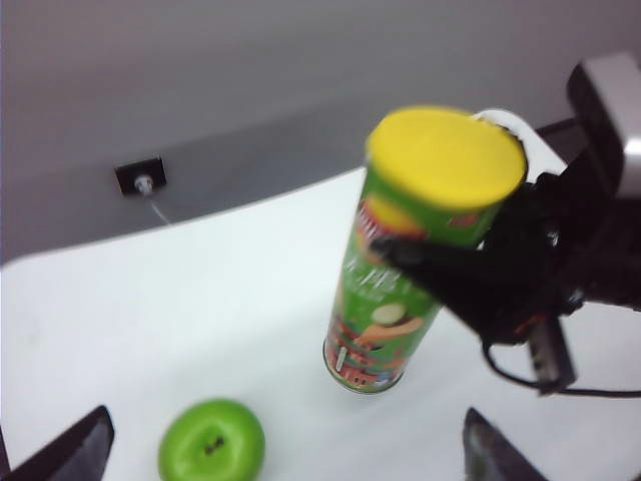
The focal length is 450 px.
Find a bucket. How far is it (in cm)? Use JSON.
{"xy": [396, 302], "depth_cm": 26.0}
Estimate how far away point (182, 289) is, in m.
0.47
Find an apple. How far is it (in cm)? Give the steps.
Pixel: (212, 454)
Edge pixels: (162, 439), (263, 439)
Span in pixels = 263 - 162 = 101 px
Physical span ≈ 7.5 cm
Depth = focal length · physical span / span in pixels = 450 · 7.5 / 101 = 33.4 cm
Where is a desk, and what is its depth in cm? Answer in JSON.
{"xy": [151, 321], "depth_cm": 44.5}
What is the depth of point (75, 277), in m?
0.45
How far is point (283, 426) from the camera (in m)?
0.41
